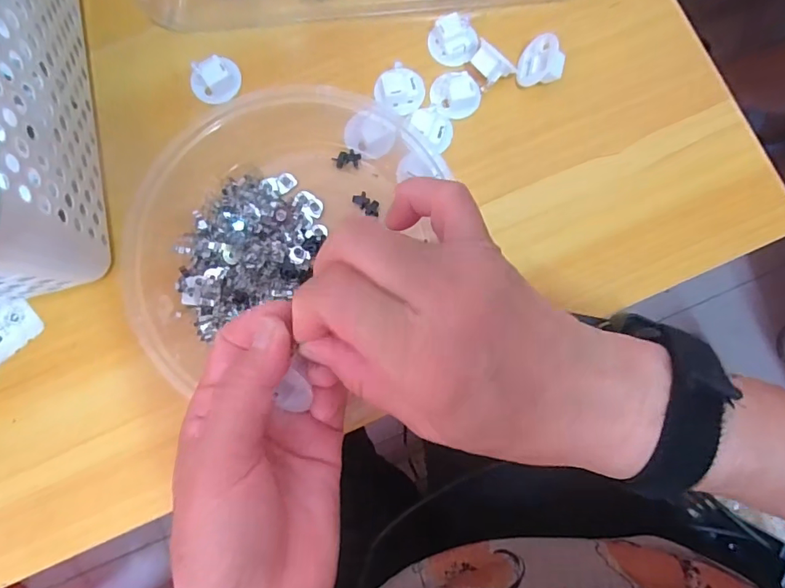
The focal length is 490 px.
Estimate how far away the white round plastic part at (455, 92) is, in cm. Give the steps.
Endpoints: (429, 95), (481, 95)
Actual span ~ 3.4 cm
Apparent span = 481 - 429 = 52 px
Depth = focal length * actual span / apparent span = 490 * 3.4 / 52 = 32.0 cm
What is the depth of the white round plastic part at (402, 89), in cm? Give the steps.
Endpoints: (378, 76), (422, 103)
Actual span ~ 3.3 cm
Apparent span = sqrt((422 - 378)**2 + (103 - 76)**2) = 52 px
Depth = focal length * actual span / apparent span = 490 * 3.3 / 52 = 31.1 cm
